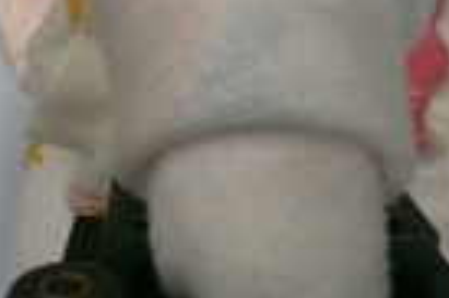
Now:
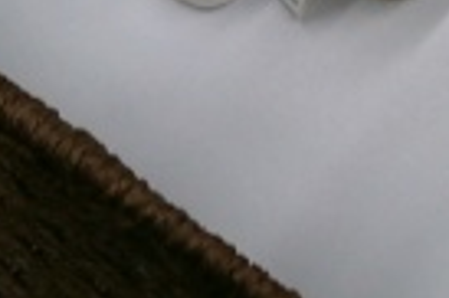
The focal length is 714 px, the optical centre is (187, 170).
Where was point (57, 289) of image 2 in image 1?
out of view
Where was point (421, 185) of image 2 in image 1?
out of view
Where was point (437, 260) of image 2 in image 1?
out of view
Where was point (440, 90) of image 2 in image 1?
out of view
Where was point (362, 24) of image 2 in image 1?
out of view
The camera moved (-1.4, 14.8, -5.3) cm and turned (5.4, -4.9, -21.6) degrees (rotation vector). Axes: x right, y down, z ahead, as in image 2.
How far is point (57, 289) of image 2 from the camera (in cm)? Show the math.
Match in image 1: out of view, so can't triangulate
Depth ≈ 23.9 cm
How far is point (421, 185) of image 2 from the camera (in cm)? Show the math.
Match in image 1: out of view, so can't triangulate
Depth ≈ 23.9 cm
